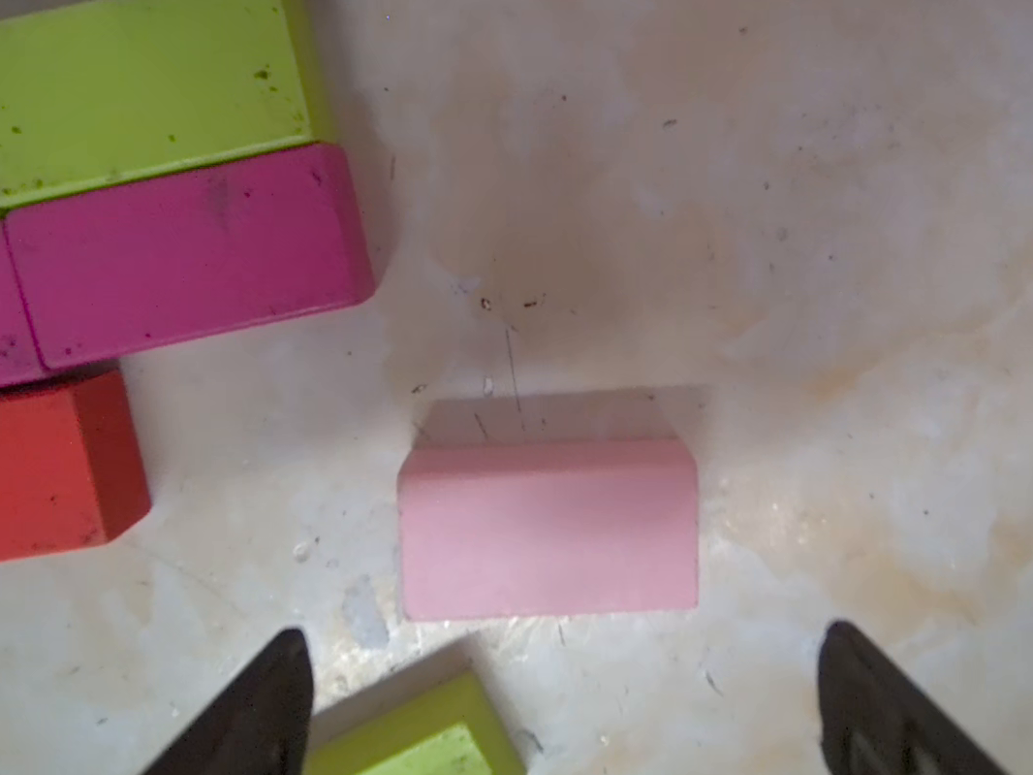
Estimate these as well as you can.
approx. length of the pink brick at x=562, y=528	2.4 inches.
